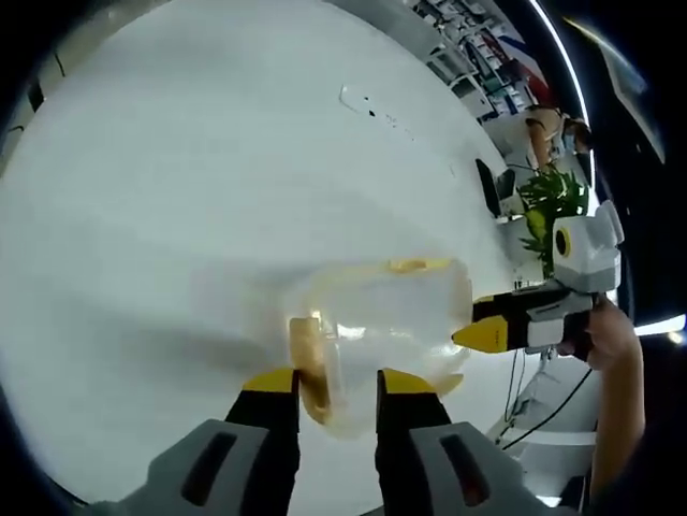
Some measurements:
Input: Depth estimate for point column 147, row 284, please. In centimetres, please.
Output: 11.9
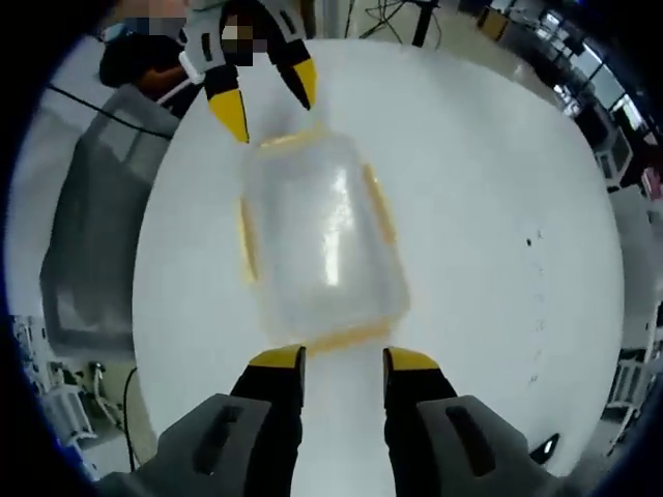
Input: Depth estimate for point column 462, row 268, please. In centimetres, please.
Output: 22.3
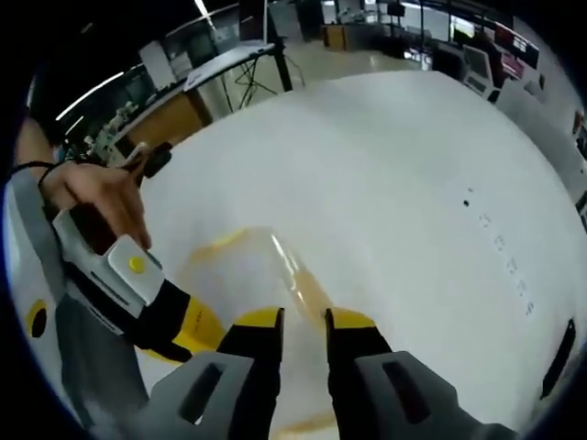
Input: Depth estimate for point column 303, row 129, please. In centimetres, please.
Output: 34.3
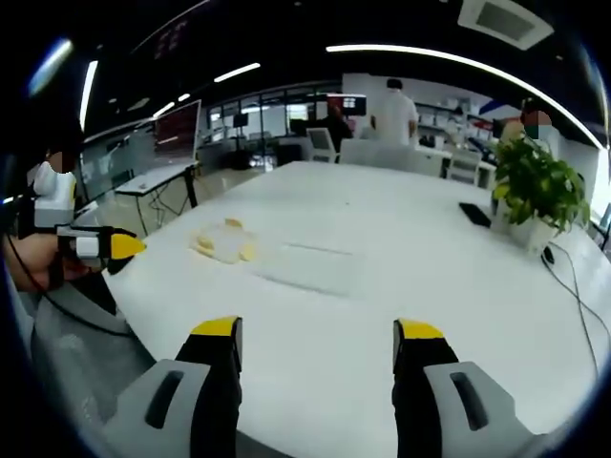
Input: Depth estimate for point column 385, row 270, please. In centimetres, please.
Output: 33.9
